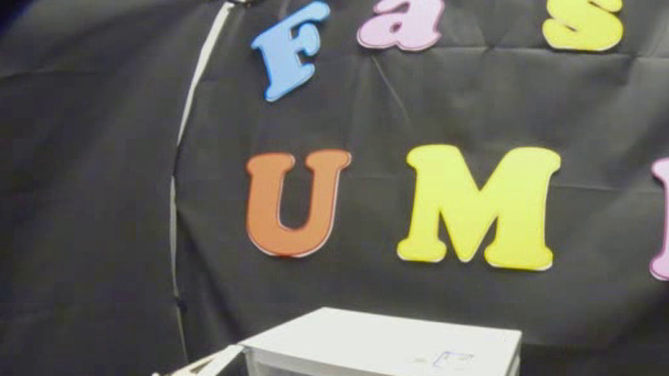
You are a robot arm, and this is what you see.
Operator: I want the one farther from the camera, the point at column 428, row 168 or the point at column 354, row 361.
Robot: The point at column 428, row 168.
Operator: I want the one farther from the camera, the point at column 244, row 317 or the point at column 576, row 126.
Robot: The point at column 244, row 317.
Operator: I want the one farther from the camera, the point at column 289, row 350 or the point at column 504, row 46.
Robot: The point at column 504, row 46.
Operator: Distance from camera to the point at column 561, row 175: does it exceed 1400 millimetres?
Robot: Nope.
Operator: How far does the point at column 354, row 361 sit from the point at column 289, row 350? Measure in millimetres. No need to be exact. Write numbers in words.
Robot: One hundred ten millimetres.
